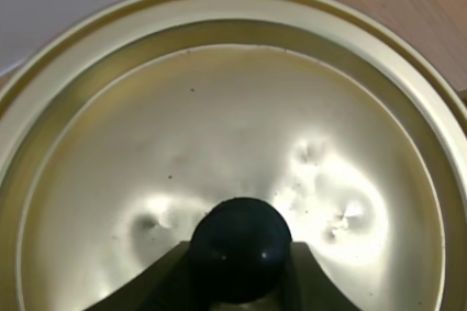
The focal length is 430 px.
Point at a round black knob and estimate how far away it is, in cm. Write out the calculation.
Position in the image: (240, 245)
Edges: (239, 198), (239, 302)
Size in the image = 302 − 198 = 104 px
Actual size ≈ 2.7 cm
Depth = focal length × actual size / size in the image = 430 × 2.7 / 104 = 11.2 cm
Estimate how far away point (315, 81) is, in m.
0.13
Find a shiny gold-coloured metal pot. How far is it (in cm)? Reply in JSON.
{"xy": [192, 97], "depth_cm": 13.1}
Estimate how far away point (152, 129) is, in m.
0.13
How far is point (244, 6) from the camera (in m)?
0.13
